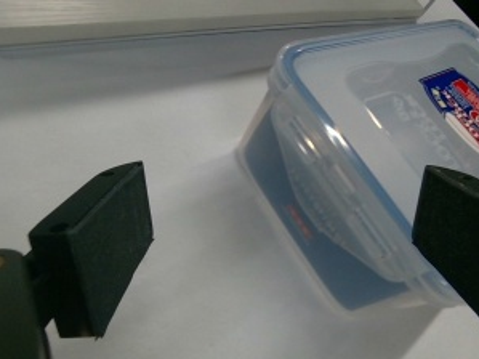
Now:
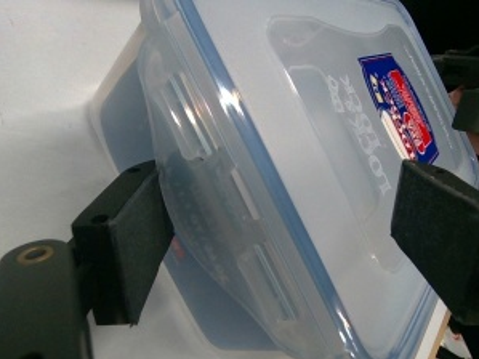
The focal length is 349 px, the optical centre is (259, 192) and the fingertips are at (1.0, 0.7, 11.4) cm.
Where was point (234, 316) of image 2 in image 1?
[357, 273]
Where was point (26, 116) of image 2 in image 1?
[203, 162]
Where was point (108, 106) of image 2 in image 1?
[249, 147]
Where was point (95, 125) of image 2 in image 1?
[242, 162]
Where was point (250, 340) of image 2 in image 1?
[374, 294]
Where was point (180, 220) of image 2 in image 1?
[307, 208]
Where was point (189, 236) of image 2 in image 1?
[313, 218]
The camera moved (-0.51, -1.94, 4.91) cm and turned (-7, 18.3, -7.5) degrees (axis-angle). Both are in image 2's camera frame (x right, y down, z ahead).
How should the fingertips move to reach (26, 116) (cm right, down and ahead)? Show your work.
Same point in image 1: (203, 162)
Lens distortion: small
With the camera's turn undone = (203, 162) rotated by (7, -18.3, 7.5) degrees = (84, 96)
Shift in x = 84 − 26 = 58 px
Pixels from centre = 84 − 259 = -175 px
Depth = (focal length × move right − pixels from centre × move ahead) ÷ shift = (349 × (-0.51) − (-175) × 4.91) ÷ 58 = (-177.99 − (-859.25)) ÷ 58 = 681.26 ÷ 58 = 11.7 cm
Right of the camera = (x − centre x) × depth ÷ focal length = (26 − 259) × 11.7 ÷ 349 = -7.8 cm
Down from the camera = (y − centre y) × depth ÷ focal length = (116 − 192) × 11.7 ÷ 349 = -2.5 cm
Offset = (right, down, depth) − fingertips = (-7.8, -2.5, 11.7) − (1.0, 0.7, 11.4) = (-8.8, -3.2, 0.3) cm
Is that point where the fingertips would close? no
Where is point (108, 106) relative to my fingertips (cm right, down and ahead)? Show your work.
Same point in image 1: (249, 147)
Lens distortion: small
With the camera's turn undone = (249, 147) rotated by (7, -18.3, 7.5) degrees = (141, 90)
Shift in x = 141 − 108 = 33 px
Pixels from centre = 141 − 259 = -118 px
Depth = (focal length × move right − pixels from centre × move ahead) ÷ shift = (349 × (-0.51) − (-118) × 4.91) ÷ 33 = (-177.99 − (-579.38)) ÷ 33 = 401.39 ÷ 33 = 12.2 cm
Right of the camera = (x − centre x) × depth ÷ focal length = (108 − 259) × 12.2 ÷ 349 = -5.3 cm
Down from the camera = (y − centre y) × depth ÷ focal length = (106 − 192) × 12.2 ÷ 349 = -3.0 cm
Offset = (right, down, depth) − fingertips = (-5.3, -3.0, 12.2) − (1.0, 0.7, 11.4) = (-6.3, -3.7, 0.8) cm
Is that point where the fingertips would close? no
